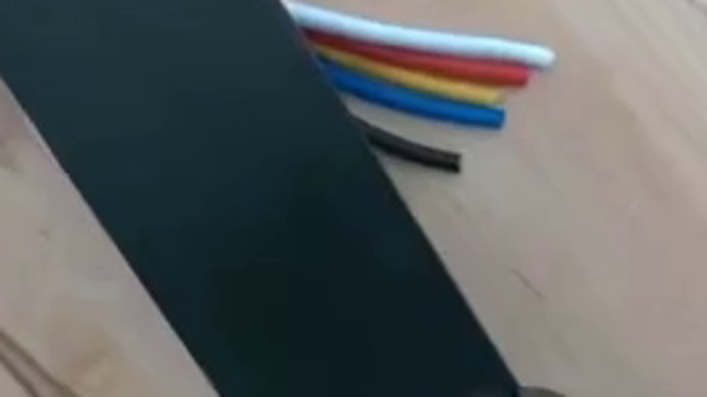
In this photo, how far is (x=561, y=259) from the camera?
215 millimetres

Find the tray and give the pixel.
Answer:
[153, 139]

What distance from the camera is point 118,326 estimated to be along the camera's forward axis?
21.3cm

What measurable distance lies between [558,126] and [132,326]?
0.378ft

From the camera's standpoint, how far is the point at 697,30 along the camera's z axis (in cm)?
21.3

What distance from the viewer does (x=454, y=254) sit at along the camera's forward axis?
0.702 feet

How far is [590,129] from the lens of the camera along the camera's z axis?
0.21 metres

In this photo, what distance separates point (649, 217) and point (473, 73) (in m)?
0.06

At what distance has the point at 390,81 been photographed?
0.692 ft

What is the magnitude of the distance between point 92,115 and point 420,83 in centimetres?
7.5

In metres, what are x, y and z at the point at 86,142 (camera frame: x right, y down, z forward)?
(-0.056, -0.011, 0.190)

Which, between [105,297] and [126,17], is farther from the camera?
[105,297]

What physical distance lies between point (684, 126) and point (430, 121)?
6.4cm

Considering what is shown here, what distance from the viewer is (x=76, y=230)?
21.2 cm

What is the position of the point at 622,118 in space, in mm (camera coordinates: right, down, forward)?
(67, -20, 214)

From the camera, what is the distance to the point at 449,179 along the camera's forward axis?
21.3 cm
